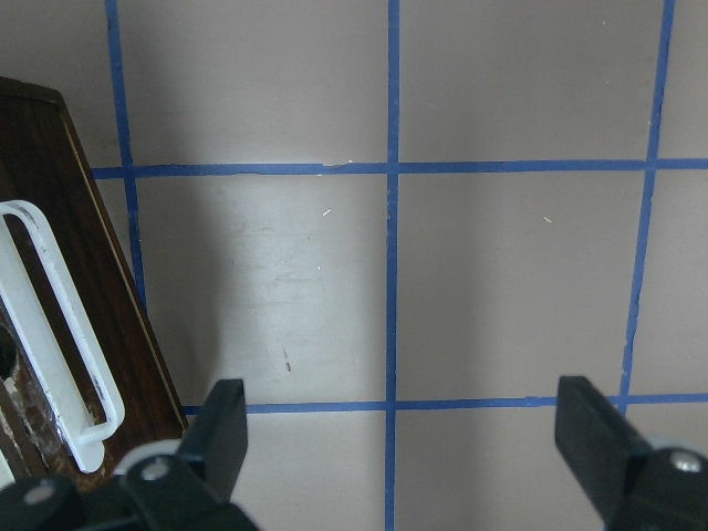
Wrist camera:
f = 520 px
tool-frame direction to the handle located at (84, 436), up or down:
down
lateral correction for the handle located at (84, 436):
left by 20 cm
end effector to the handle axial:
16 cm
